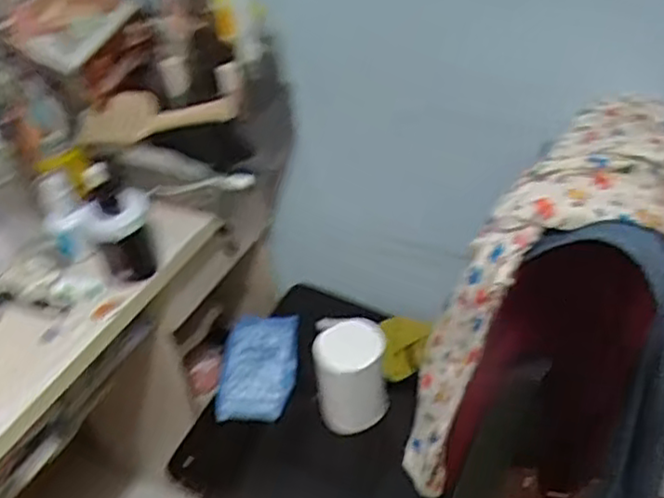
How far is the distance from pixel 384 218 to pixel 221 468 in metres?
0.57

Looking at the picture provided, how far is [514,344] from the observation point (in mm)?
653

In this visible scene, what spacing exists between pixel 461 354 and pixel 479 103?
1.050 feet

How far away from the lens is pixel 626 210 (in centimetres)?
61.5

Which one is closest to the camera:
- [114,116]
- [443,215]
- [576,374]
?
[576,374]

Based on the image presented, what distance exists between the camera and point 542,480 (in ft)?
2.67

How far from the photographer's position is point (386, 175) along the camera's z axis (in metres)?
1.17

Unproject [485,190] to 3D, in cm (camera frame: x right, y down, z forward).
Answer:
(27.0, -10.2, 120.5)

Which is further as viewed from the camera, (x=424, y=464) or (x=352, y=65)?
(x=352, y=65)

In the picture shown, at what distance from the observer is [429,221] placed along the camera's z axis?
133.1 centimetres

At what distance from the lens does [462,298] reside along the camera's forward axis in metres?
0.66

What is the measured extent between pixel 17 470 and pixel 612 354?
64.9cm

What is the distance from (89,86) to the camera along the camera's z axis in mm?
947

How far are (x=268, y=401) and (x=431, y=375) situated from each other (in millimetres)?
406

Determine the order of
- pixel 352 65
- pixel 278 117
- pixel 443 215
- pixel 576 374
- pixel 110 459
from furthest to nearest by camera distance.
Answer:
pixel 110 459 → pixel 443 215 → pixel 278 117 → pixel 352 65 → pixel 576 374

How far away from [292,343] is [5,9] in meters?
0.68

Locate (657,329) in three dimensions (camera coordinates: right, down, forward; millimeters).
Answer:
(331, 82, 698)

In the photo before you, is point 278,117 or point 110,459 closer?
point 278,117

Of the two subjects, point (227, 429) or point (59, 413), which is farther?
point (227, 429)

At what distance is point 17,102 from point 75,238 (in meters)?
0.26

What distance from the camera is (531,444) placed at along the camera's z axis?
779mm

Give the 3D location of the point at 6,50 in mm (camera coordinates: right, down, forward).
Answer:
(-443, -271, 938)

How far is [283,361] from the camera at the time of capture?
45.05 inches
